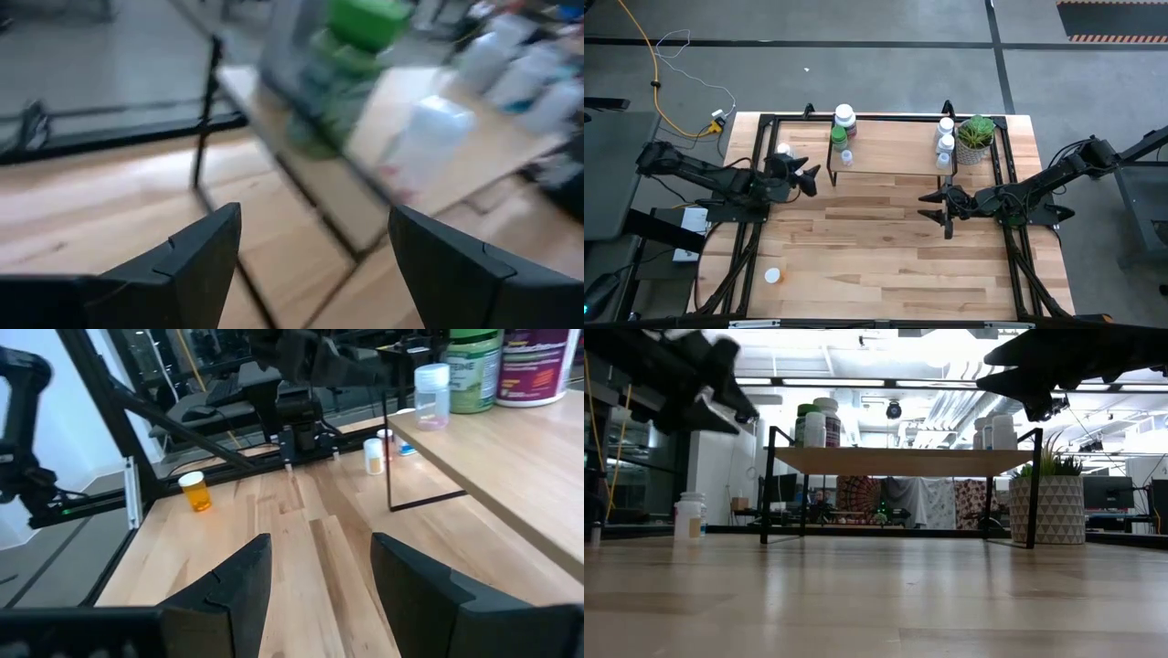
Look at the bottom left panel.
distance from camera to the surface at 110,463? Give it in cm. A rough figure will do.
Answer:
Roughly 310 cm.
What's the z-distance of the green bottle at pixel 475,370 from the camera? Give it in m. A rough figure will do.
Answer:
Around 0.30 m.
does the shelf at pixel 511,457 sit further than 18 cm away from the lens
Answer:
Yes.
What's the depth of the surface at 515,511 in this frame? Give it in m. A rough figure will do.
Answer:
Approximately 0.19 m.
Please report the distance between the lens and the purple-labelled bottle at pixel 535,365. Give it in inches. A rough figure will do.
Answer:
11 in from the camera.
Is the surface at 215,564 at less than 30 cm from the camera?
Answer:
No.
